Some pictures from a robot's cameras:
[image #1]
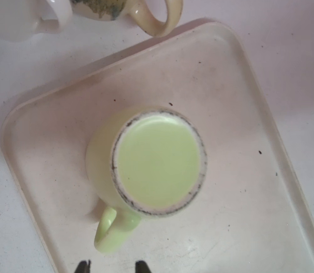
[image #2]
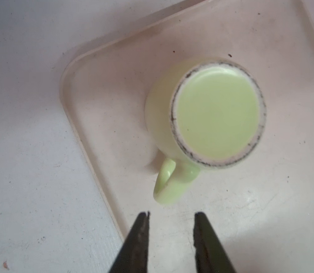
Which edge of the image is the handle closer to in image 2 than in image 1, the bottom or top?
top

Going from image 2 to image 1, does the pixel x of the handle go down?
yes

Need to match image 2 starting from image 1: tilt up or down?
down

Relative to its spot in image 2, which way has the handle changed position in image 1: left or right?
left

